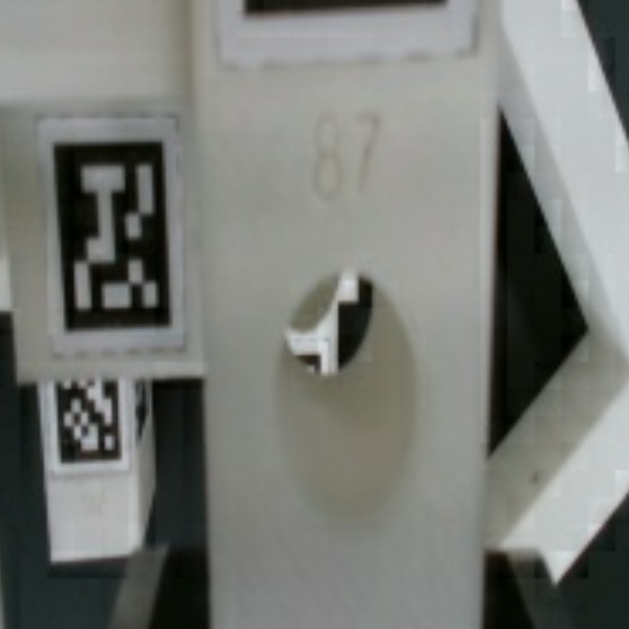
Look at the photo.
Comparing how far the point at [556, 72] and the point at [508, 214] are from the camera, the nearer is the point at [556, 72].
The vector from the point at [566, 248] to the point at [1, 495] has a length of 22 cm.
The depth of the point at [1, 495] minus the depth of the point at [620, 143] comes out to 4 cm.
